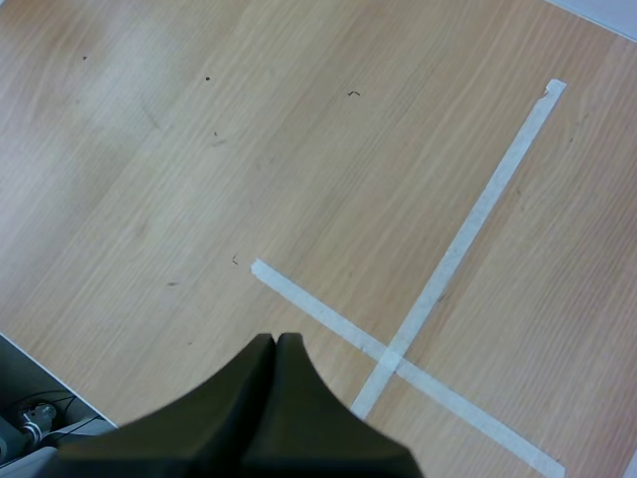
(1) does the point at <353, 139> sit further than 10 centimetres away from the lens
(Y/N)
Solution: Y
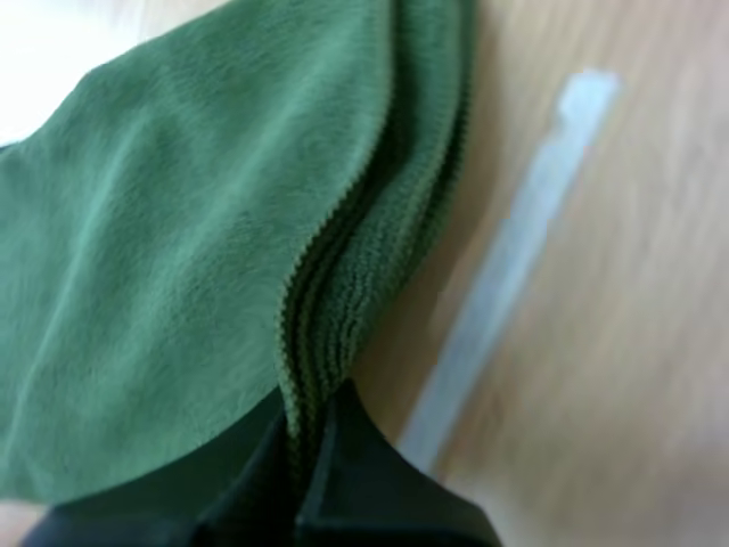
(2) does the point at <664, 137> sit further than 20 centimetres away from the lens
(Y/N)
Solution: N
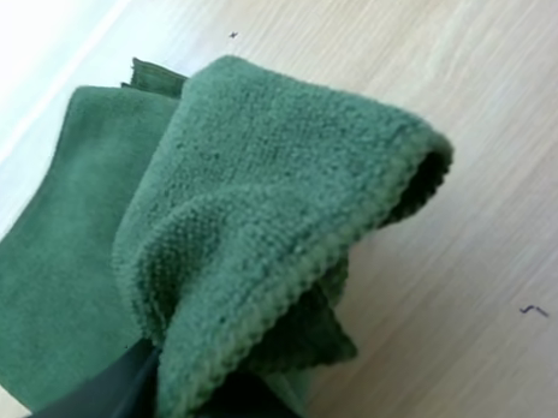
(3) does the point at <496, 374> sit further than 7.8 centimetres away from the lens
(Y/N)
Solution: Y
